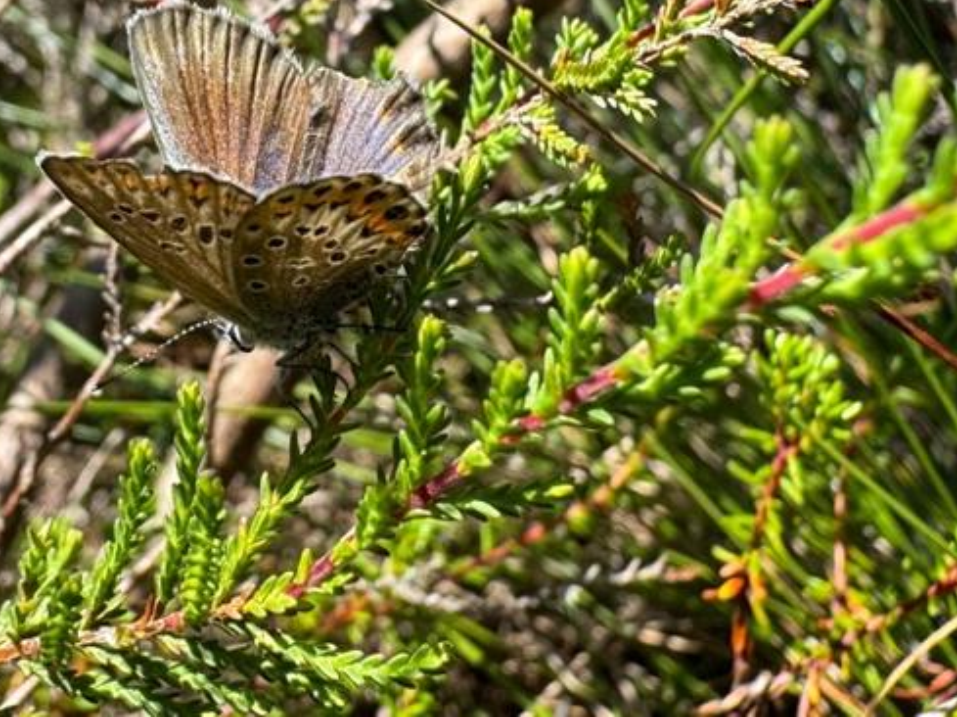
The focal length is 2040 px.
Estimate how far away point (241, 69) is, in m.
0.12
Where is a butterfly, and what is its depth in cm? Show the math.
Pixel: (261, 177)
Edges: (139, 95), (406, 255)
Size in pixels = sqrt((406 - 139)**2 + (255 - 95)**2) = 311 px
True size ~ 1.8 cm
Depth = focal length * true size / size in pixels = 2040 * 1.8 / 311 = 11.8 cm
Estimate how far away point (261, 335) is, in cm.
13.1
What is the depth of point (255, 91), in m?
0.12
